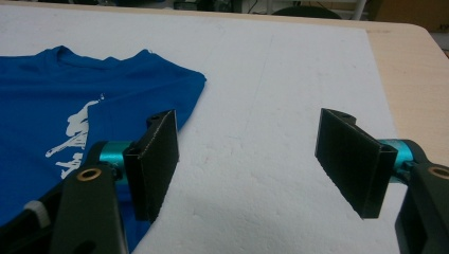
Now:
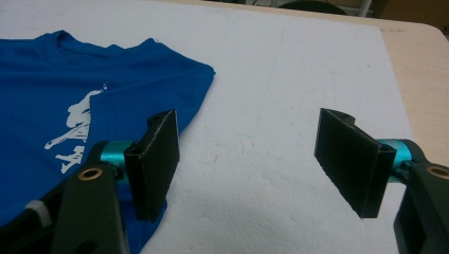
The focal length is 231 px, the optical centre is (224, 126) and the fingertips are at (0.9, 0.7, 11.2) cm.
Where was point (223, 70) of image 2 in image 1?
[215, 76]
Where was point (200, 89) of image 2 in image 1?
[191, 96]
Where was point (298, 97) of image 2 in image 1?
[286, 99]
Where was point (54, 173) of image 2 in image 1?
[54, 178]
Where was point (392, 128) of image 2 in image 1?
[376, 125]
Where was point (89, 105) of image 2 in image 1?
[87, 114]
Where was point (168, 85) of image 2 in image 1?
[162, 92]
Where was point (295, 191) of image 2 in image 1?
[282, 187]
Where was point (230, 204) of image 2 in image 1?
[219, 202]
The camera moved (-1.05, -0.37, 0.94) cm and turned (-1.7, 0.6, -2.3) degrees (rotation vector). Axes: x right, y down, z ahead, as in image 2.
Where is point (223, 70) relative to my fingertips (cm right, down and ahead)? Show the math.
Same point in image 1: (215, 76)
Lens distortion: small
Without the rotation = (215, 76) rotated by (1.7, -0.6, 2.3) degrees = (215, 68)
Shift in x = 215 - 223 = -8 px, too small to triangulate
Estimated depth ≈ 24.6 cm
Right of the camera = (x - centre x) × depth / focal length = (223 - 224) × 24.6 / 231 = -0.1 cm
Down from the camera = (y - centre y) × depth / focal length = (70 - 126) × 24.6 / 231 = -6.0 cm
Offset = (right, down, depth) - fingertips = (-0.1, -6.0, 24.6) - (0.9, 0.7, 11.2) = (-1.0, -6.7, 13.4) cm
Between the fingers? no
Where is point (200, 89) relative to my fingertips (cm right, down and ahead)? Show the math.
Same point in image 1: (191, 96)
Lens distortion: small
Without the rotation = (191, 96) rotated by (1.7, -0.6, 2.3) degrees = (190, 88)
Shift in x = 190 - 200 = -10 px
Pixels from centre = 190 - 224 = -34 px
Depth = (focal length × move right - pixels from centre × move ahead) / shift = (231 × (-1.05) - (-34) × 0.94) / (-10) = (-242.55 - (-31.96)) / (-10) = -210.59 / (-10) = 21.1 cm
Right of the camera = (x - centre x) × depth / focal length = (200 - 224) × 21.1 / 231 = -2.2 cm
Down from the camera = (y - centre y) × depth / focal length = (89 - 126) × 21.1 / 231 = -3.4 cm
Offset = (right, down, depth) - fingertips = (-2.2, -3.4, 21.1) - (0.9, 0.7, 11.2) = (-3.1, -4.1, 9.9) cm
Between the fingers? no
